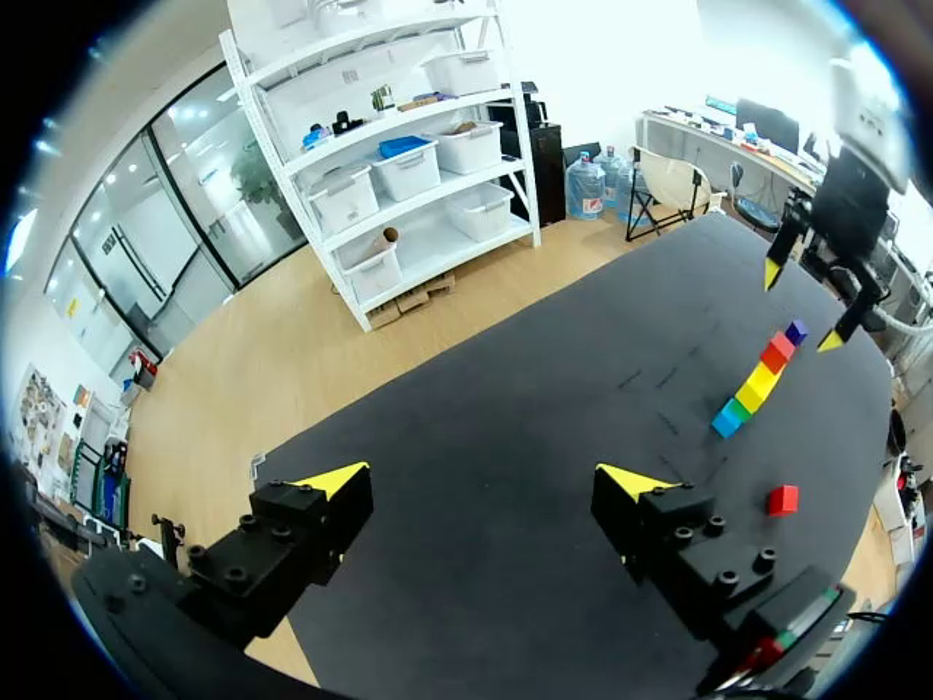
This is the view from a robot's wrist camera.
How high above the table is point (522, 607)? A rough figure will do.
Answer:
Roughly 0 inches.
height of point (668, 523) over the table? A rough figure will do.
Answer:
Roughly 10 inches.
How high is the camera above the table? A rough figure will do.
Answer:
Roughly 13 inches.
